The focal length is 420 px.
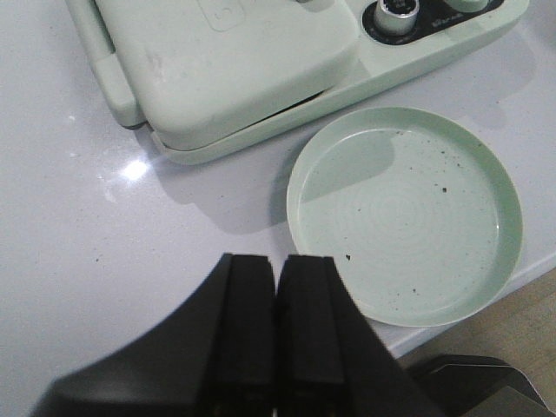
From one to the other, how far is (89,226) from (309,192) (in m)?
0.183

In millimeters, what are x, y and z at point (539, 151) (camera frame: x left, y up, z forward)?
(-230, 33, 380)

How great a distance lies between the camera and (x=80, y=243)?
0.346m

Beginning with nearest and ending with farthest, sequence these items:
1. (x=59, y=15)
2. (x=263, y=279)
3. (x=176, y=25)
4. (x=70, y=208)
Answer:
(x=263, y=279), (x=176, y=25), (x=70, y=208), (x=59, y=15)

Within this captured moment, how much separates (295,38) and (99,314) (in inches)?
9.87

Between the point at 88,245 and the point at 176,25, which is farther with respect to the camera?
the point at 88,245

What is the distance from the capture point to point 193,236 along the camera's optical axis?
1.146 ft

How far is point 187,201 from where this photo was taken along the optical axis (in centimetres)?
36.2

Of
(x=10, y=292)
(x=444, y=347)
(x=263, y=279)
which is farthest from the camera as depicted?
(x=444, y=347)

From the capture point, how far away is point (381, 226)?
348mm

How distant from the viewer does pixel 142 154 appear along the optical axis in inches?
14.92

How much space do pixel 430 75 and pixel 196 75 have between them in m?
0.235

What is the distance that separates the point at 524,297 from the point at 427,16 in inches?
37.90

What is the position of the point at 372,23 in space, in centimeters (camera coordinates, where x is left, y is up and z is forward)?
(-7.8, 13.8, 35.6)

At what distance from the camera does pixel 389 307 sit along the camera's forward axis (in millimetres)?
323

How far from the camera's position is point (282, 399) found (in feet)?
0.248

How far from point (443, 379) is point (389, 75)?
2.664 feet

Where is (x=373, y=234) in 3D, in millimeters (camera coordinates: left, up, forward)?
(-77, -36, 345)

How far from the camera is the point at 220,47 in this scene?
0.303m

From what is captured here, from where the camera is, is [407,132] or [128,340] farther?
[407,132]

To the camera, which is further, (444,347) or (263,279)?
(444,347)

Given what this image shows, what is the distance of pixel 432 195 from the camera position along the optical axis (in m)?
0.358

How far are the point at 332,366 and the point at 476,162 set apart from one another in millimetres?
336
